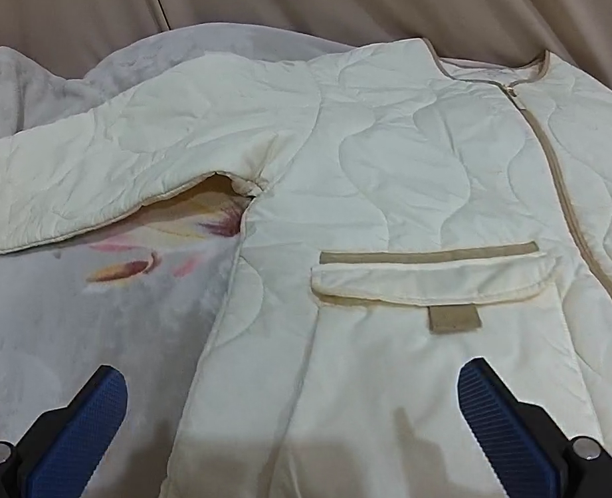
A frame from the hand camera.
camera depth of the cream quilted jacket @ (423, 226): 273 millimeters
point (42, 70) depth estimate: 499 millimeters
